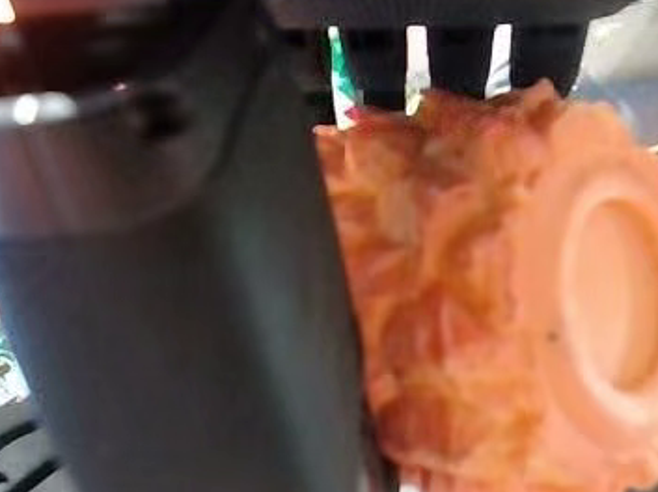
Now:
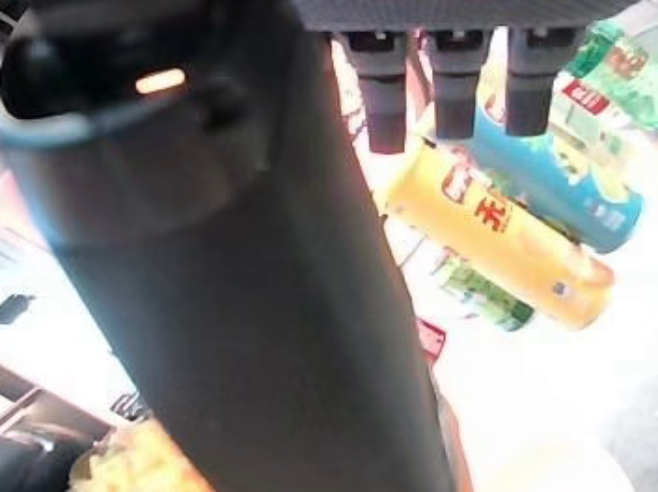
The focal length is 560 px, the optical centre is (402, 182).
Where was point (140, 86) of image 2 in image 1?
moved
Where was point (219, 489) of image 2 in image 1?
moved
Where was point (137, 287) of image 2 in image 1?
on the gripper
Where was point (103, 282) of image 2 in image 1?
on the gripper
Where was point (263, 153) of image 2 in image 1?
on the gripper
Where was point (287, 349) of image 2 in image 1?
on the gripper
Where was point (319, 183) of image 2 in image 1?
on the gripper
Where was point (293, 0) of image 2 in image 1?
on the gripper
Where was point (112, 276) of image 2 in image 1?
on the gripper
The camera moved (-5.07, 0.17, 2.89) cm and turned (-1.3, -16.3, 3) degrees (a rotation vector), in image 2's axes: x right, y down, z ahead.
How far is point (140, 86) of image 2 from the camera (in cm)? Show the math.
Match in image 1: it moved, so can't triangulate
Depth ≈ 5.7 cm
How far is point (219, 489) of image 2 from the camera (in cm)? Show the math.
Match in image 1: it moved, so can't triangulate
Depth ≈ 8.3 cm
